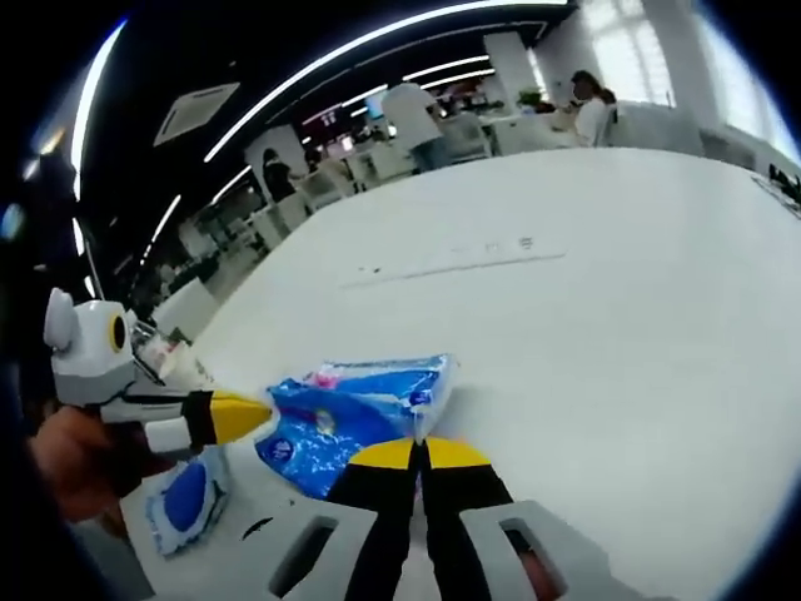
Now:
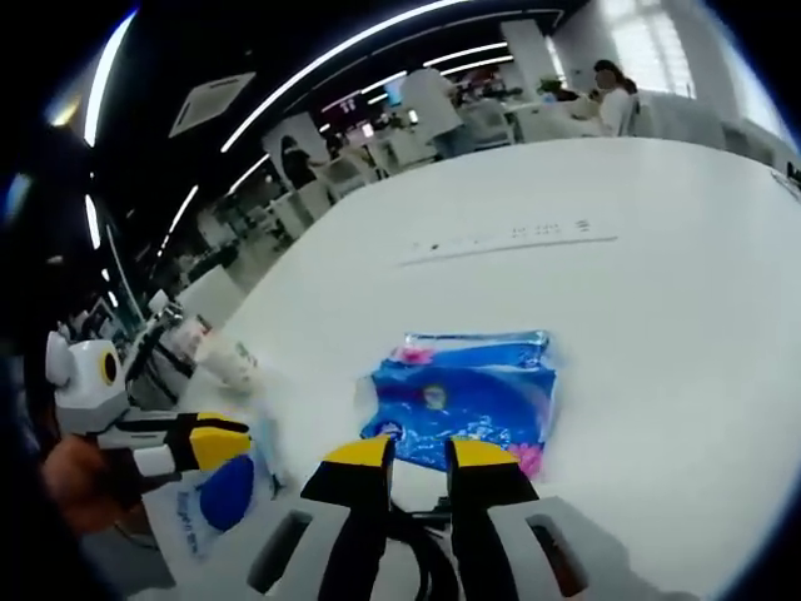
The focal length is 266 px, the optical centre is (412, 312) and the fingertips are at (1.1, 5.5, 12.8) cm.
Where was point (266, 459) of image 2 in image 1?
[213, 466]
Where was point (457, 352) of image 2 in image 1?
[361, 379]
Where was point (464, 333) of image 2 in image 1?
[380, 360]
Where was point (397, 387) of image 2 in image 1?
[294, 408]
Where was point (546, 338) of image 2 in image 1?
[447, 364]
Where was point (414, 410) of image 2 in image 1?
[307, 432]
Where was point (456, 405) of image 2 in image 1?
[342, 431]
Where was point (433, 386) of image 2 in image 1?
[321, 410]
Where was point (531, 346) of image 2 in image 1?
[428, 373]
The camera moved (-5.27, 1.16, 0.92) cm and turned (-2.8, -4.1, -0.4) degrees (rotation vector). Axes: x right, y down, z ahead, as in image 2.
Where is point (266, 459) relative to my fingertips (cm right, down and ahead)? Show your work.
In image 1: (213, 466)
Lens distortion: too large to triangulate
Depth ≈ 16.8 cm
Right of the camera ≈ -11.9 cm
Down from the camera ≈ 12.0 cm
Offset = (right, down, depth) - fingertips = (-11.9, 12.0, 16.8) - (1.1, 5.5, 12.8) = (-13.0, 6.5, 4.0) cm
Between the fingers? no
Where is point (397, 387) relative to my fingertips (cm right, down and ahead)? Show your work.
In image 1: (294, 408)
Lens distortion: too large to triangulate
Depth ≈ 18.8 cm
Right of the camera ≈ -1.1 cm
Down from the camera ≈ 5.5 cm
Offset = (right, down, depth) - fingertips = (-1.1, 5.5, 18.8) - (1.1, 5.5, 12.8) = (-2.2, 0.0, 6.0) cm
Between the fingers? no
